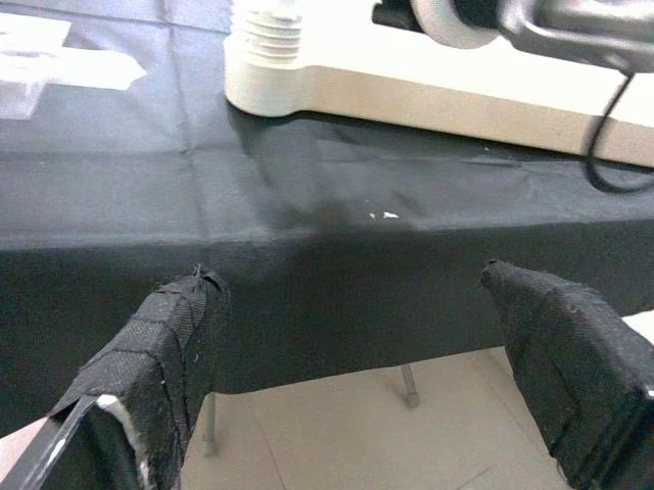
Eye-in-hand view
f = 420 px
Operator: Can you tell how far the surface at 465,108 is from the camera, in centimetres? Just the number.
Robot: 29.5
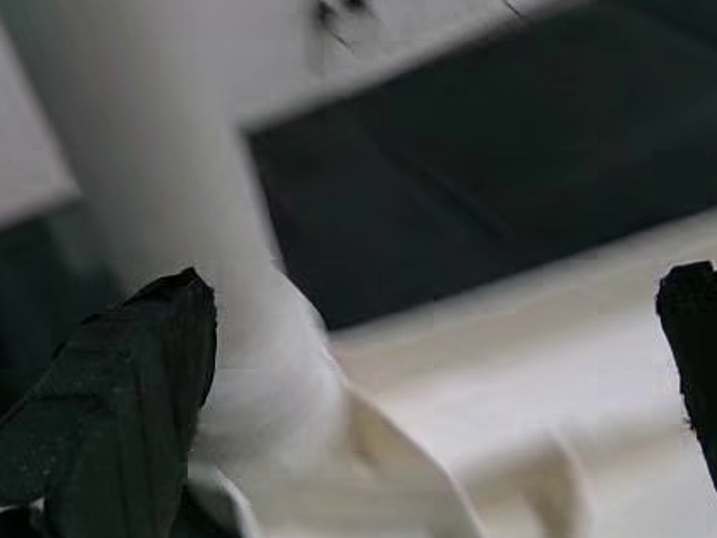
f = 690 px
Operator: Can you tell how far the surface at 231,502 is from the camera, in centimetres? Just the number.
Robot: 23.3
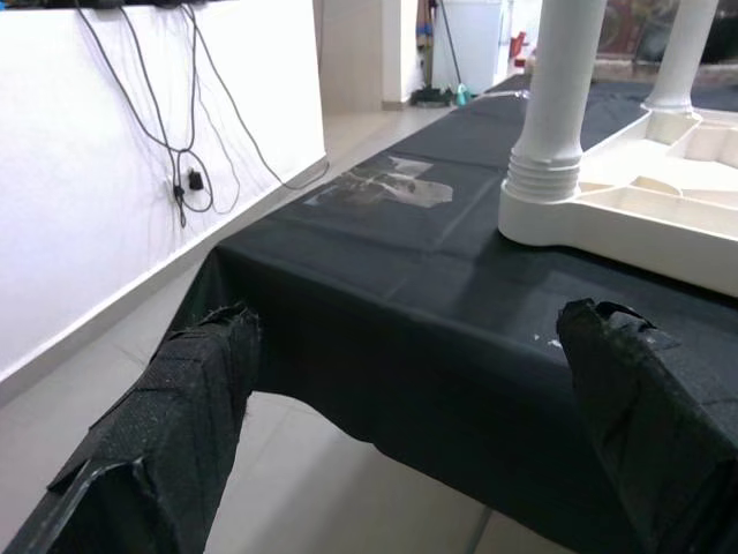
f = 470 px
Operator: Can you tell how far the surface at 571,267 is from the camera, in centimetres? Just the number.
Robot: 30.2
